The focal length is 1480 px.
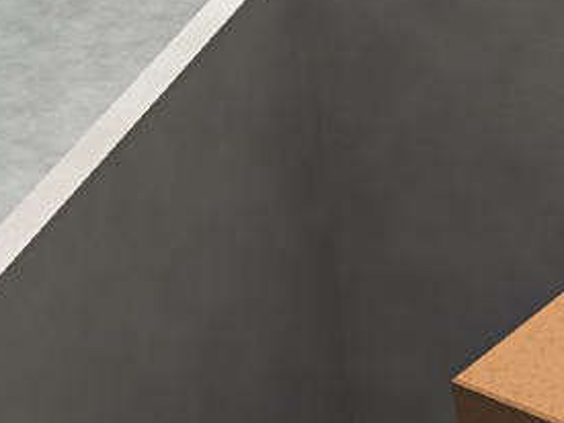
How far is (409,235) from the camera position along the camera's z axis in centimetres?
41.8

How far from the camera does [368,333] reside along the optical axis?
44.5 centimetres

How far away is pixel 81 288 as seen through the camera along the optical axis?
0.969ft

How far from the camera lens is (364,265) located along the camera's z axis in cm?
43.1

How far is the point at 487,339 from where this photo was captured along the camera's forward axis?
0.429 m

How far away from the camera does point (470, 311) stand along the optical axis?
0.425 m

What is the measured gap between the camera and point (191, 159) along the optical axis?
1.098ft

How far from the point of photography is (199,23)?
1.123 feet
